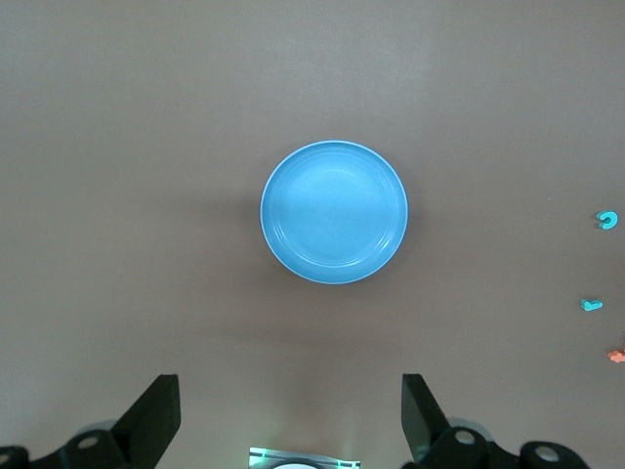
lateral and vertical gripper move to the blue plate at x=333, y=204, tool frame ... Right 3.4 centimeters, up 7.7 centimeters.
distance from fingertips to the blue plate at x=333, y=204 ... 37.8 centimeters.
